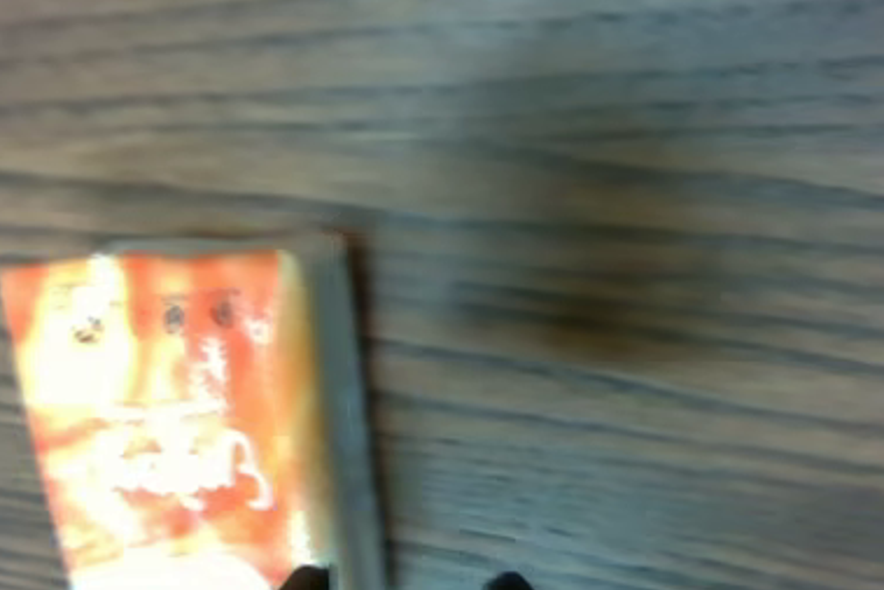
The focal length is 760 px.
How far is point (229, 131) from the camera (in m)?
0.130
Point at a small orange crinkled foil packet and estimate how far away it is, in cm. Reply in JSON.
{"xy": [185, 353], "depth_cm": 11.2}
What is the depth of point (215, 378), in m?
0.112
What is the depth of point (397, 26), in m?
0.121
